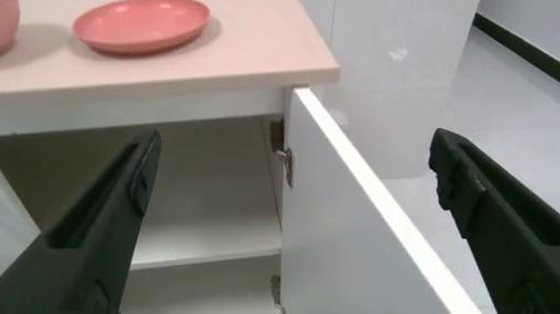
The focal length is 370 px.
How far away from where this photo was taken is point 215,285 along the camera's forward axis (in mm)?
849

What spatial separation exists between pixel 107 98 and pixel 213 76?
0.348 feet

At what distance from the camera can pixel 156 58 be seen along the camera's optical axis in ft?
1.26

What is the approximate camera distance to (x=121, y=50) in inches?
15.12

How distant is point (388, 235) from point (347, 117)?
3.181 ft

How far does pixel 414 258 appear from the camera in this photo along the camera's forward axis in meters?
0.22

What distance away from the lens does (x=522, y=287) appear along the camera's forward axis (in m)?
0.08

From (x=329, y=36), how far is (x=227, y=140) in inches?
16.62

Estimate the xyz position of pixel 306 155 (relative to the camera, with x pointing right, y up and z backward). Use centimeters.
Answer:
(2.6, 0.2, -37.6)

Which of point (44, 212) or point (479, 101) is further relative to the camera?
point (479, 101)

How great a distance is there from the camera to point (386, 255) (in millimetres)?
251

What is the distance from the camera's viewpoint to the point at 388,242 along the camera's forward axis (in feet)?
0.80

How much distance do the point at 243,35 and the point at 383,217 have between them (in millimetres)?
283

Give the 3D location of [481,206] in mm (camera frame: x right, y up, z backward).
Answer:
(54, -13, -98)

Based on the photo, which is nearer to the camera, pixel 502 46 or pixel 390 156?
pixel 390 156

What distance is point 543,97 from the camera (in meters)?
1.54

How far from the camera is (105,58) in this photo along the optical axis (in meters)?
0.39

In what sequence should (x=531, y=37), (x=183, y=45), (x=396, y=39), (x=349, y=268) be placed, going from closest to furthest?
(x=349, y=268) < (x=183, y=45) < (x=396, y=39) < (x=531, y=37)

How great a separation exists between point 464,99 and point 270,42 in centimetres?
138.4

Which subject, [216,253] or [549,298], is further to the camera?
[216,253]

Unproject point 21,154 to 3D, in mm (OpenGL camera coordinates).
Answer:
(-560, 6, -771)

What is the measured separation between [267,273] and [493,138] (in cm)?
101.9

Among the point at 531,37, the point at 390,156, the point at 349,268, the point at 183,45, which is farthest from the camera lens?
the point at 531,37
